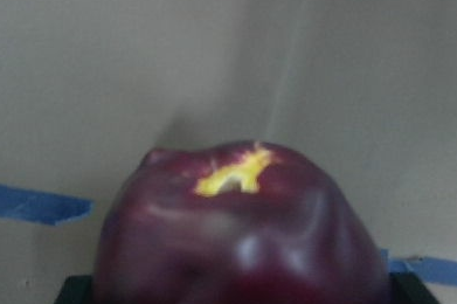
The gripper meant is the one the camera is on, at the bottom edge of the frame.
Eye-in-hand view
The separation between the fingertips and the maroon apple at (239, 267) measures 2.2 centimeters.
